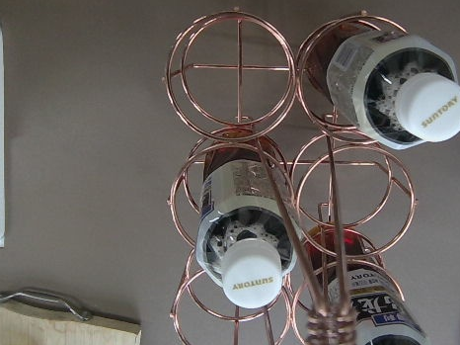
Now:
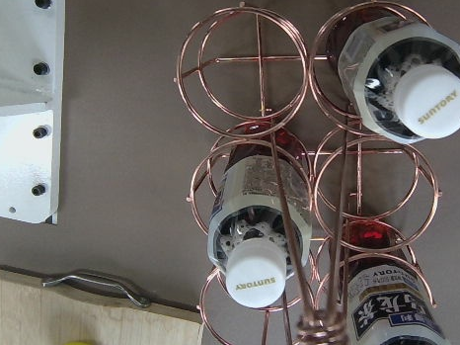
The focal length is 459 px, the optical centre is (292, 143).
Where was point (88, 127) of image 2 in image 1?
[29, 162]
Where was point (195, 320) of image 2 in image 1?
[133, 331]
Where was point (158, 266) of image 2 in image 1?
[98, 283]
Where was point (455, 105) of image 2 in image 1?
moved
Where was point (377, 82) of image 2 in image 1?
moved
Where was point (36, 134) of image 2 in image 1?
out of view
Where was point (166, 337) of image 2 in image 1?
out of view
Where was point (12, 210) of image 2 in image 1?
out of view
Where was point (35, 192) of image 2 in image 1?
out of view
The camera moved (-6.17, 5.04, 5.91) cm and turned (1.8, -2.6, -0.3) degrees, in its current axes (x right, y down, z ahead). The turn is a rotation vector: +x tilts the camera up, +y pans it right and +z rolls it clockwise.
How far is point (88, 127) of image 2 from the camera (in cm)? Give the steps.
Match in image 1: (29, 162)
Lens distortion: small
Corrected for the turn = (29, 162) rotated by (-1.8, 2.6, 0.3) degrees = (55, 175)
Shift in y = 175 - 127 = 48 px
Pixels from centre = 175 - 143 = 32 px
Depth = (focal length * move down - pixels from centre * move ahead) / shift = (459 * 5.04 - 32 * 5.91) / 48 = (2313.36 - 189.12) / 48 = 2124.24 / 48 = 44.3 cm
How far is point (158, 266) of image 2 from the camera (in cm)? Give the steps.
Match in image 1: (98, 283)
Lens distortion: small
Corrected for the turn = (98, 283) rotated by (-1.8, 2.6, 0.3) degrees = (120, 295)
Shift in x = 120 - 158 = -38 px
Pixels from centre = 120 - 292 = -172 px
Depth = (focal length * move right - pixels from centre * move ahead) / shift = (459 * (-6.17) - (-172) * 5.91) / (-38) = (-2832.03 - (-1016.52)) / (-38) = -1815.51 / (-38) = 47.8 cm
